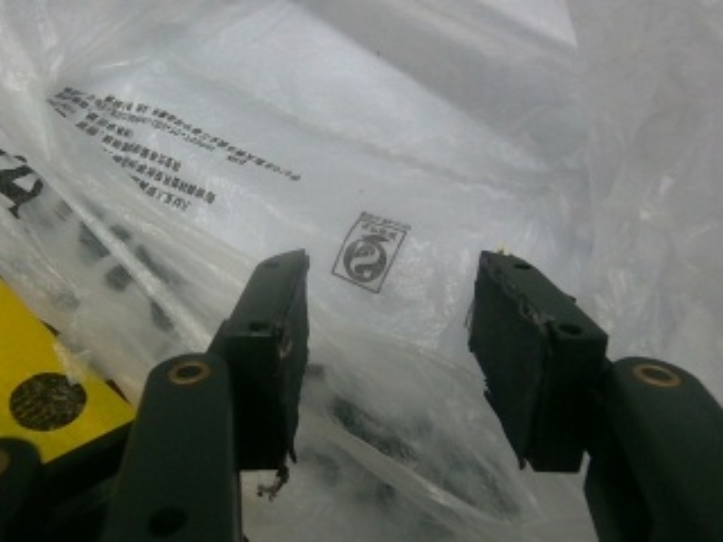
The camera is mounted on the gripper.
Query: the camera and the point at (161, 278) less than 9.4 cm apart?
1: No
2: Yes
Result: 1: No
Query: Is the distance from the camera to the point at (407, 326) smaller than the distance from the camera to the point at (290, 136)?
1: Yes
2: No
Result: 1: Yes
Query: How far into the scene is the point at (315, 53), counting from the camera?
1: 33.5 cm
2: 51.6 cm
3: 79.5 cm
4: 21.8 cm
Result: 4: 21.8 cm
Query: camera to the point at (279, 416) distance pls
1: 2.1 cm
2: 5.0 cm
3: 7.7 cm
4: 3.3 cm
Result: 3: 7.7 cm
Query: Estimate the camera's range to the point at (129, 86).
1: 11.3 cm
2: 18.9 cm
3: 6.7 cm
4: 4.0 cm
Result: 2: 18.9 cm
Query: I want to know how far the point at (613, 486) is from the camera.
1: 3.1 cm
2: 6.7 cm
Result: 2: 6.7 cm
